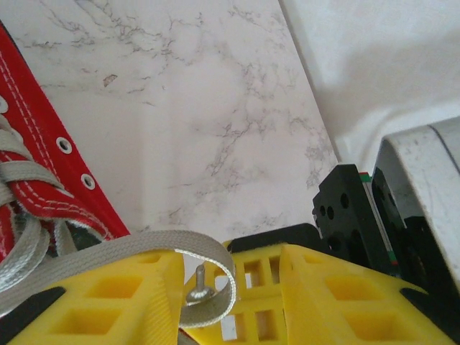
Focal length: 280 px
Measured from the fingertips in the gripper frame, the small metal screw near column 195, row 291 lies 14mm to the left, 24mm down and 5mm forward.
